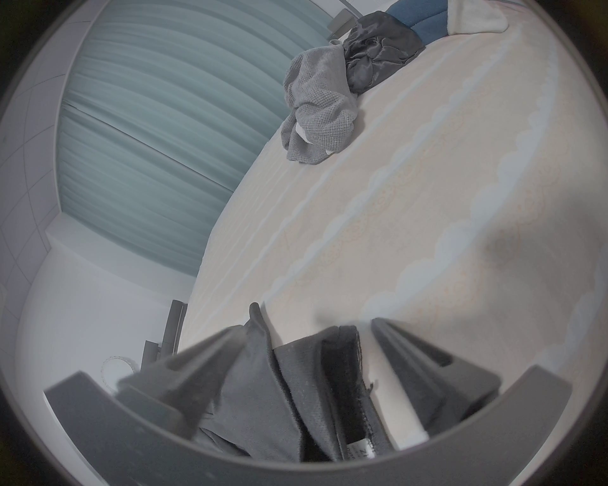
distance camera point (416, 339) 64 millimetres
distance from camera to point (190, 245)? 1869 millimetres
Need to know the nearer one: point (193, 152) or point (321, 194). point (321, 194)
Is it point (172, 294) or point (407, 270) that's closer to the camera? point (407, 270)
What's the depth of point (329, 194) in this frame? 174 millimetres
